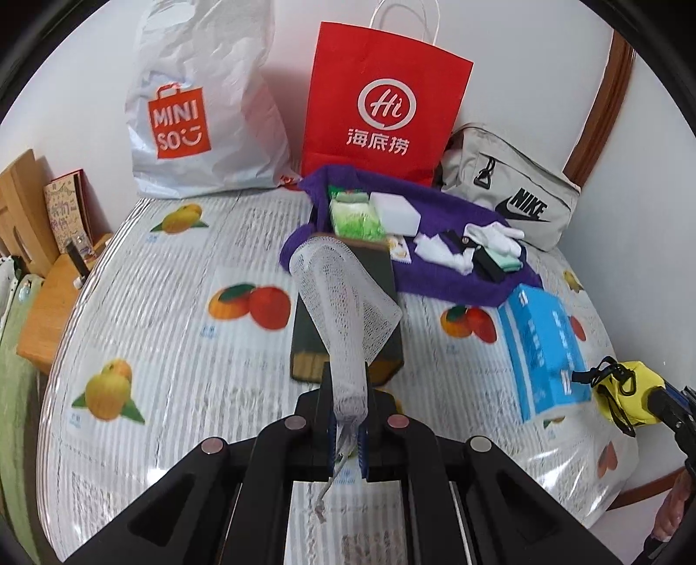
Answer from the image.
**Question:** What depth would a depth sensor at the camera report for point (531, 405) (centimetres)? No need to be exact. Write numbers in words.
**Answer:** twenty-two centimetres

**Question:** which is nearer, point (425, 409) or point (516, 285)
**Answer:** point (425, 409)

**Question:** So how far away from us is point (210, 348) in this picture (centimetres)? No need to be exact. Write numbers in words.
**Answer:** twenty-two centimetres

